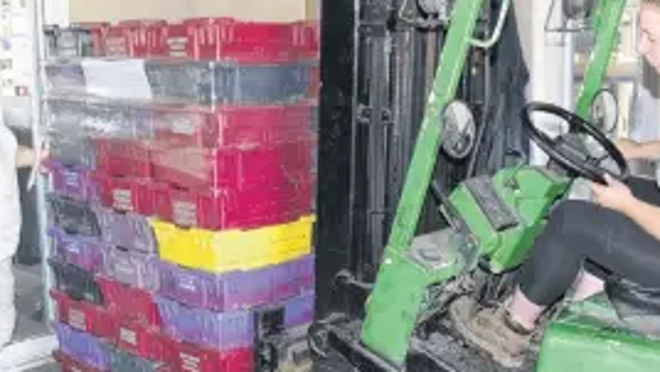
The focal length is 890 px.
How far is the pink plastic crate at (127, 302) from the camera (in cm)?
485.2
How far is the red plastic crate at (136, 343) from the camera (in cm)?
479.3
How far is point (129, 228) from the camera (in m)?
4.820
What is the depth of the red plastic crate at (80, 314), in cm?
518.2
